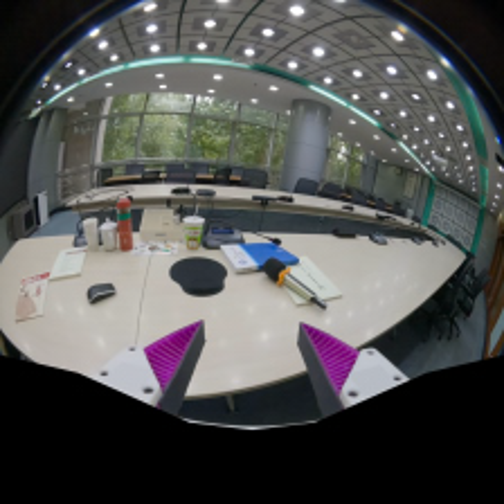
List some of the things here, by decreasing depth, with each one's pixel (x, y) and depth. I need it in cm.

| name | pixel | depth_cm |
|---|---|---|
| black office chair | [199, 167] | 457.3 |
| black office chair | [329, 190] | 447.8 |
| gray column | [307, 142] | 381.0 |
| black office chair | [309, 187] | 374.6 |
| black office chair | [131, 169] | 364.2 |
| black office chair | [104, 174] | 352.0 |
| black office chair | [255, 178] | 344.3 |
| black office chair | [221, 176] | 310.8 |
| black office chair | [176, 174] | 268.6 |
| black computer mouse | [376, 237] | 143.7 |
| white notebook | [304, 271] | 79.7 |
| green paper cup | [194, 226] | 77.5 |
| red bottle | [124, 230] | 69.9 |
| black microphone | [280, 273] | 67.5 |
| black computer mouse | [100, 291] | 44.9 |

